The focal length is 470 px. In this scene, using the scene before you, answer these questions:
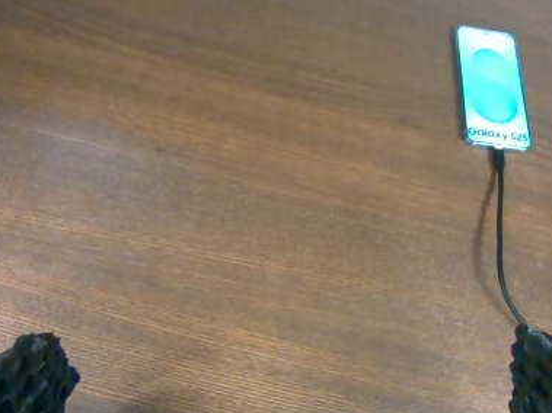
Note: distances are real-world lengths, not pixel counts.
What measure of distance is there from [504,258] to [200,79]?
326 millimetres

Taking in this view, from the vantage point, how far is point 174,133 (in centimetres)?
42.1

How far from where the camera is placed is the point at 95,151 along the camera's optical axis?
15.94 inches

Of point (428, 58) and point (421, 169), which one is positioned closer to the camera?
point (421, 169)

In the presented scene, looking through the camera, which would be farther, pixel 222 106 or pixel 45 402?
pixel 222 106

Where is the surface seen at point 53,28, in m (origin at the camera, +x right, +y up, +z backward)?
(-0.207, 0.167, -0.442)

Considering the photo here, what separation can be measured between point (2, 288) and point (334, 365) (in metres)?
0.256

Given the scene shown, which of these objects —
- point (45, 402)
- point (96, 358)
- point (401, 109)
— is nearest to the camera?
point (45, 402)

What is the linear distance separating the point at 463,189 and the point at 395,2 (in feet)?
0.754

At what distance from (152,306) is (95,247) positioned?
65 millimetres

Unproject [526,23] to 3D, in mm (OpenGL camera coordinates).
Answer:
(294, 214, -533)

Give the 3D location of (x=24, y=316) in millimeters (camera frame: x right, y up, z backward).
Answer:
(-184, -80, -354)

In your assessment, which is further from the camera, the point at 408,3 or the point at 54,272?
the point at 408,3

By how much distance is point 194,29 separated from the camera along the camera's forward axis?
1.522ft

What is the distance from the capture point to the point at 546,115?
0.487 m

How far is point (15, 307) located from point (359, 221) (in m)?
0.278

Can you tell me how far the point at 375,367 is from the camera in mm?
374

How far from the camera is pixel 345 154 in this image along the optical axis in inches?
17.18

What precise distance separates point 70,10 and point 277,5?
20.3 centimetres

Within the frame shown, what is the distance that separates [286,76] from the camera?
1.505 feet

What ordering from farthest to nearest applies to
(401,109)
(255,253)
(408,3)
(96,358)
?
(408,3) > (401,109) > (255,253) > (96,358)

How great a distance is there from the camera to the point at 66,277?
0.367m

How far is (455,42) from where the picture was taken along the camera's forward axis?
50.5 cm
